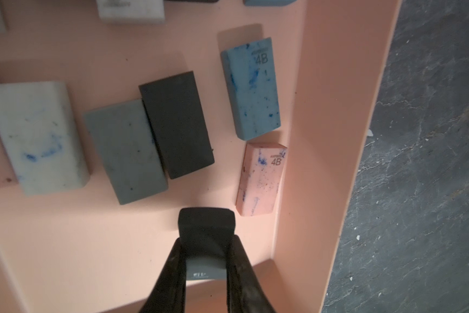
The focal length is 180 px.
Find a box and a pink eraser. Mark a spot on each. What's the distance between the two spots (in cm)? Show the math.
Box: at (323, 130), depth ~ 9.3 cm
Pink eraser: at (261, 178), depth ~ 10.9 cm
Offset across the image ~ 3.7 cm
Depth offset = 10.9 - 9.3 = 1.6 cm
Total distance = sqrt(offset across the image**2 + depth offset**2) = sqrt(3.7**2 + 1.6**2) = 4.0 cm
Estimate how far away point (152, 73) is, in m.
0.08
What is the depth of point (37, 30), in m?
0.07
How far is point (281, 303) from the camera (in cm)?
12.9
